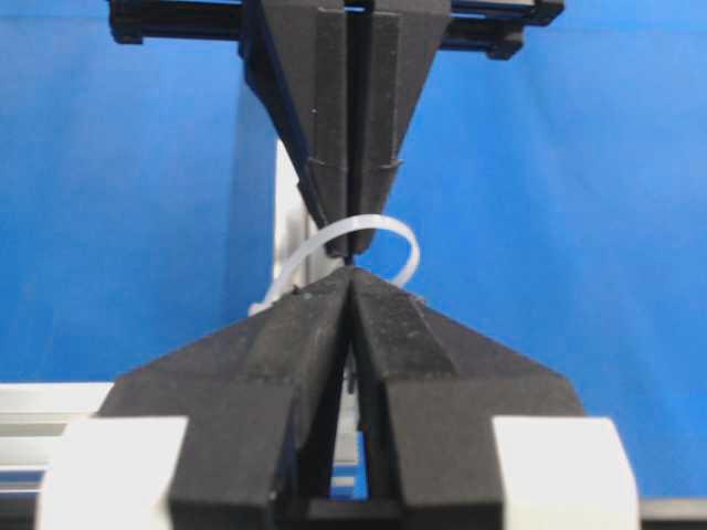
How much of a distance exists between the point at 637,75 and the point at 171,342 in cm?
29.6

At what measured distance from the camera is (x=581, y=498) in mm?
61

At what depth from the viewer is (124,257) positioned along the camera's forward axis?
29.7 cm

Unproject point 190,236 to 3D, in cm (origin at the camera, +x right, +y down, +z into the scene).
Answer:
(-6.5, -1.0, 30.6)

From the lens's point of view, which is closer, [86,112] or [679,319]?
[679,319]

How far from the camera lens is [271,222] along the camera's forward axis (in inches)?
12.34

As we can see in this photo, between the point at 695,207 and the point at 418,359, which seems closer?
the point at 418,359

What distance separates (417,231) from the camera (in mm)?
315

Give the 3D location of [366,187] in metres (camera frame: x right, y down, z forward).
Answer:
(0.008, -0.022, 0.214)

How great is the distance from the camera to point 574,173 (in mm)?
343

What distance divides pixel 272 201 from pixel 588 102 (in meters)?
0.18

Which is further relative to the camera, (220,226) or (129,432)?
(220,226)

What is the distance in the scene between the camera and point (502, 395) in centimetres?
7.1

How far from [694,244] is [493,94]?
0.418ft

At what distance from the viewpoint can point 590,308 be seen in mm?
295

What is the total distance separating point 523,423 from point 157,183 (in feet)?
0.92

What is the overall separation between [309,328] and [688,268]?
262mm

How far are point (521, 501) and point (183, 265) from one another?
9.85 inches

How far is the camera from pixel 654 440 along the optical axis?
25.9 cm

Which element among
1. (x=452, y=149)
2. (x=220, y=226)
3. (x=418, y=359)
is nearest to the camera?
(x=418, y=359)

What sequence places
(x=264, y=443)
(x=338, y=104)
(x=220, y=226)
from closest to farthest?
(x=264, y=443) → (x=338, y=104) → (x=220, y=226)

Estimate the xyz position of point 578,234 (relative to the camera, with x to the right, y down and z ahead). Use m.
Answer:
(0.108, -0.012, 0.319)

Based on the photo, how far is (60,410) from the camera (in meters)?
0.23
